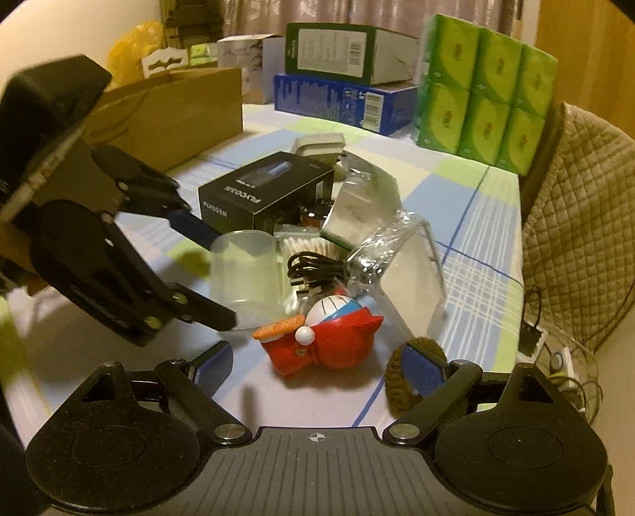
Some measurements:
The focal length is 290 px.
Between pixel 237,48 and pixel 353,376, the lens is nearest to pixel 353,376.
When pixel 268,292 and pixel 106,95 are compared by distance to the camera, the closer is pixel 268,292.
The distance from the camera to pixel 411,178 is 393 mm.
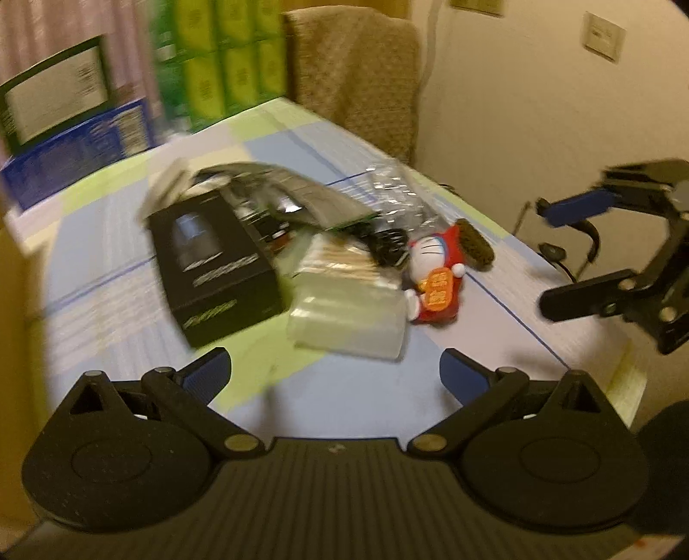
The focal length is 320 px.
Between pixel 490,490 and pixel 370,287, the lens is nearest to pixel 490,490.
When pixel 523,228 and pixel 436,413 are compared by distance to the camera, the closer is pixel 436,413.
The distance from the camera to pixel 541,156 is 634 mm.
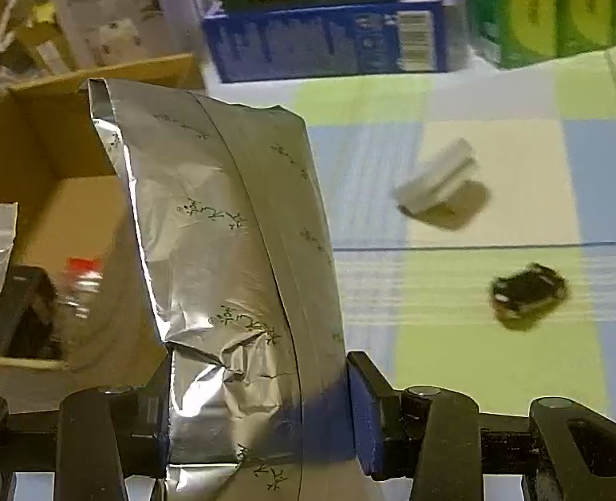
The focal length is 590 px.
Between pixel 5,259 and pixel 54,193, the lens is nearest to pixel 5,259.
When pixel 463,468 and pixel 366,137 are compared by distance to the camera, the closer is pixel 463,468.
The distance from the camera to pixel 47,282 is 472 mm.
